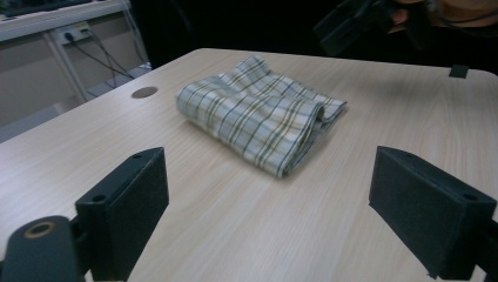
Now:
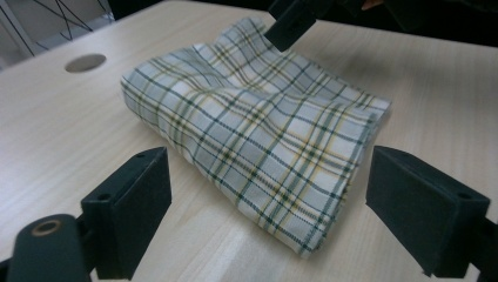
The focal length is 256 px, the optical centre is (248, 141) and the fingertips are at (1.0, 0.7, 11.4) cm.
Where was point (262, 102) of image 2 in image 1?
[258, 100]
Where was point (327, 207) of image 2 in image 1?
[291, 148]
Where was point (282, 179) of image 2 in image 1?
[267, 137]
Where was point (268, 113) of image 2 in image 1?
[261, 105]
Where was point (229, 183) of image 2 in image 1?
[238, 143]
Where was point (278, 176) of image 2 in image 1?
[265, 135]
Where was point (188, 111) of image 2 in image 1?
[215, 106]
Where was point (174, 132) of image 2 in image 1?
[207, 120]
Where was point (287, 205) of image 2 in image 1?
[270, 150]
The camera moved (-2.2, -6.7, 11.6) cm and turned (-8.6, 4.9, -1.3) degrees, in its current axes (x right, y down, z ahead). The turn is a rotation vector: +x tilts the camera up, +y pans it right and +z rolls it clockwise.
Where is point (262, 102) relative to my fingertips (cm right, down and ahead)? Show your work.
Match in image 1: (258, 100)
Lens distortion: small
With the camera's turn undone = (258, 100) rotated by (8.6, -4.9, 1.3) degrees = (237, 59)
Shift in y = 59 - 102 = -43 px
Pixels from centre = 59 - 141 = -82 px
Depth = (focal length · move down - pixels from centre · move ahead) / shift = (256 · (-6.7) - (-82) · 11.6) / (-43) = (-1715.2 - (-951.2)) / (-43) = -764 / (-43) = 17.8 cm
Right of the camera = (x - centre x) · depth / focal length = (262 - 248) · 17.8 / 256 = 1.0 cm
Down from the camera = (y - centre y) · depth / focal length = (102 - 141) · 17.8 / 256 = -2.7 cm
From the fingertips = (right, down, depth) - fingertips = (1.0, -2.7, 17.8) - (1.0, 0.7, 11.4) = (0.0, -3.4, 6.4) cm
Between the fingers? no
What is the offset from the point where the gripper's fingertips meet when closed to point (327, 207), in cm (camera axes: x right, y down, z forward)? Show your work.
Match in image 1: (291, 148)
Lens distortion: small
With the camera's turn undone = (291, 148) rotated by (8.6, -4.9, 1.3) degrees = (269, 110)
Shift in y = 110 - 207 = -97 px
Pixels from centre = 110 - 141 = -31 px
Depth = (focal length · move down - pixels from centre · move ahead) / shift = (256 · (-6.7) - (-31) · 11.6) / (-97) = (-1715.2 - (-359.6)) / (-97) = -1355.6 / (-97) = 14.0 cm
Right of the camera = (x - centre x) · depth / focal length = (327 - 248) · 14.0 / 256 = 4.3 cm
Down from the camera = (y - centre y) · depth / focal length = (207 - 141) · 14.0 / 256 = 3.6 cm
From the fingertips = (right, down, depth) - fingertips = (4.3, 3.6, 14.0) - (1.0, 0.7, 11.4) = (3.3, 2.9, 2.6) cm
Between the fingers? no
